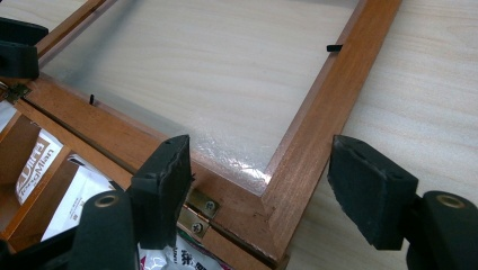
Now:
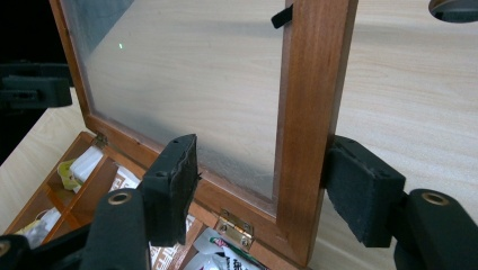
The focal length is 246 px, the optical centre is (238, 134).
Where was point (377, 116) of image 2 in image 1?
hidden
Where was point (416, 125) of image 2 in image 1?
[412, 80]
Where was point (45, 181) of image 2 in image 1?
out of view
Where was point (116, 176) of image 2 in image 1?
[38, 140]
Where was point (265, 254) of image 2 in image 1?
[224, 243]
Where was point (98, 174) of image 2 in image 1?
[10, 137]
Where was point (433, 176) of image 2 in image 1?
[428, 140]
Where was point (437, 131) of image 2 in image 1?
[436, 87]
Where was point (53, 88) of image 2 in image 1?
moved
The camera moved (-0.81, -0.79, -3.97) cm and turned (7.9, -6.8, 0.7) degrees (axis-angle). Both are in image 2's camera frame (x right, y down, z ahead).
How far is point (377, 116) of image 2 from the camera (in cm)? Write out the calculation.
Same point in image 1: hidden, so can't triangulate
Estimated depth ≈ 18.9 cm
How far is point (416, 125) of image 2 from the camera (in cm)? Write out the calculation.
Same point in image 1: (412, 80)
Lens distortion: small
Corrected for the turn = (412, 80) rotated by (-7.9, 6.8, -0.7) degrees = (455, 109)
Disparity in x = 455 - 416 = 39 px
Pixels from centre = 455 - 238 = 217 px
Depth = (focal length × move right - pixels from centre × move ahead) / disparity = (246 × (-0.81) - 217 × (-3.97)) / 39 = (-199.26 - (-861.49)) / 39 = 662.23 / 39 = 17.0 cm
